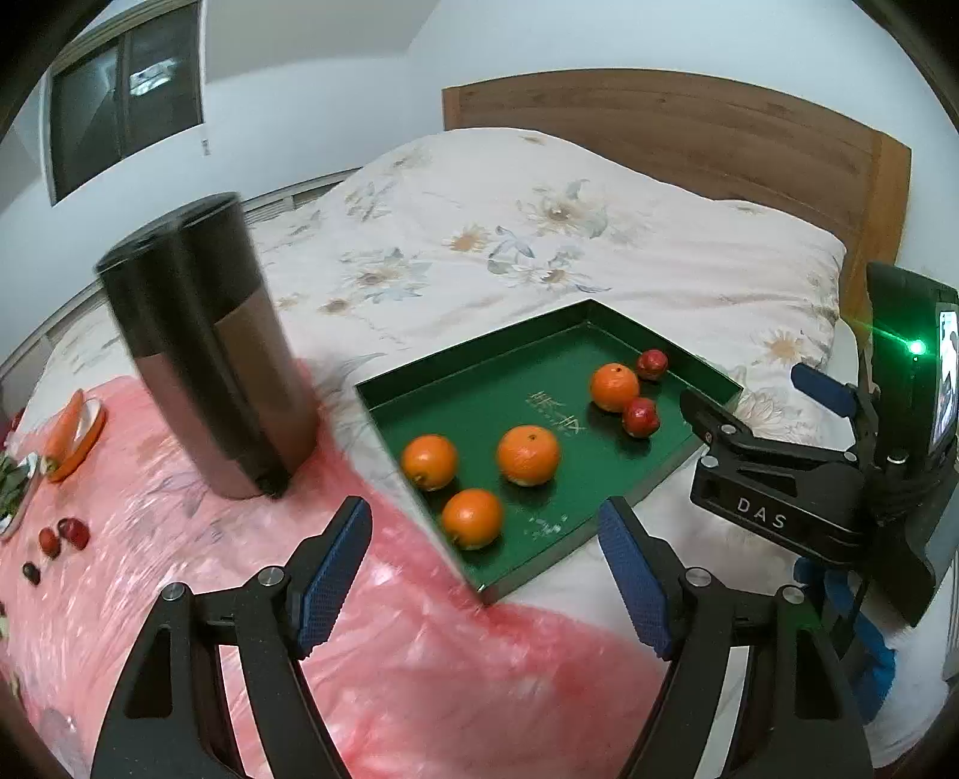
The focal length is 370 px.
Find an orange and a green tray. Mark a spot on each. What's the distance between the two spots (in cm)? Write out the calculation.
Orange: at (527, 453), depth ~ 24.7 cm
Green tray: at (527, 371), depth ~ 37.2 cm
Difference across the image ~ 6.8 cm
Depth difference = 37.2 - 24.7 = 12.5 cm
Total distance = sqrt(difference across the image**2 + depth difference**2) = sqrt(6.8**2 + 12.5**2) = 14.2 cm
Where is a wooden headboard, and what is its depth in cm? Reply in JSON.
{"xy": [711, 136], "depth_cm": 65.4}
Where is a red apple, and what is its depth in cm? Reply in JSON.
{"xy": [641, 417], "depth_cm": 27.7}
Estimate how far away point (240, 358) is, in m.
0.22
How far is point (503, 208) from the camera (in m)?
0.66
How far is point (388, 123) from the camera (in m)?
1.60
